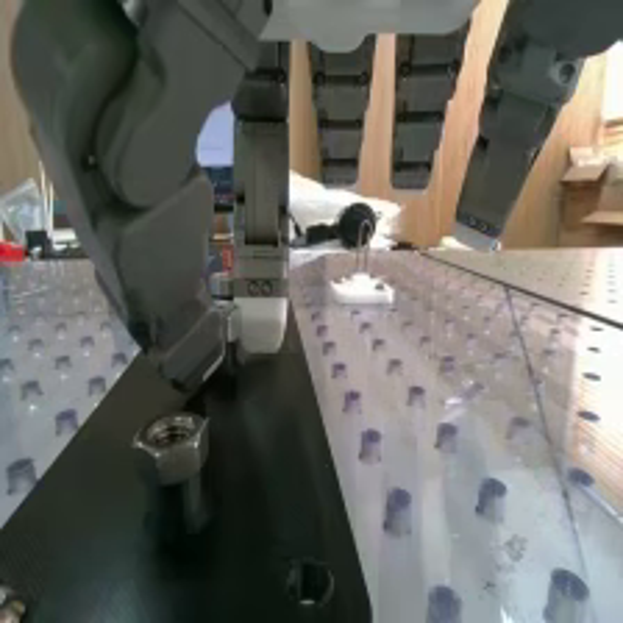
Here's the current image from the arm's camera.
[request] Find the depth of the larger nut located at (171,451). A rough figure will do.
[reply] 0.07 m.
